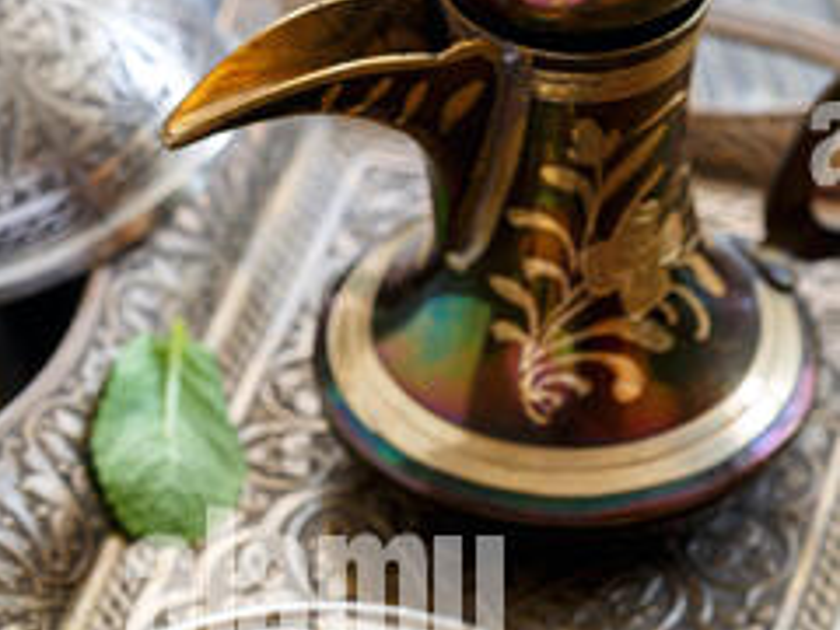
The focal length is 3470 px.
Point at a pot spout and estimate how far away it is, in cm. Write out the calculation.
Position in the image: (390, 92)
Opposite edges: (236, 50), (523, 138)
Size in pixels = sqrt((523 - 236)^2 + (138 - 50)^2) = 300 px
Physical size ≈ 6.0 cm
Distance = focal length * physical size / size in pixels = 3470 * 6.0 / 300 = 69.4 cm
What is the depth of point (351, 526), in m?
0.768
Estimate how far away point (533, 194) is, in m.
0.718
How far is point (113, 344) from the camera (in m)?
0.799
